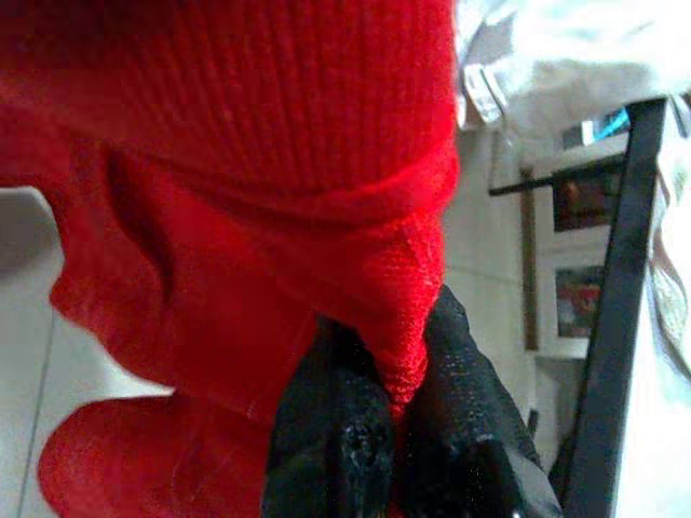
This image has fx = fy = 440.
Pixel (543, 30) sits 0.333 m from the camera.
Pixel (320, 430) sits 0.055 m from the camera.
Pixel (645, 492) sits 0.176 m from the camera.
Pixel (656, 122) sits 0.278 m from the camera.
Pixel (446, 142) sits 0.052 m from the camera.
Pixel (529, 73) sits 0.288 m from the camera.
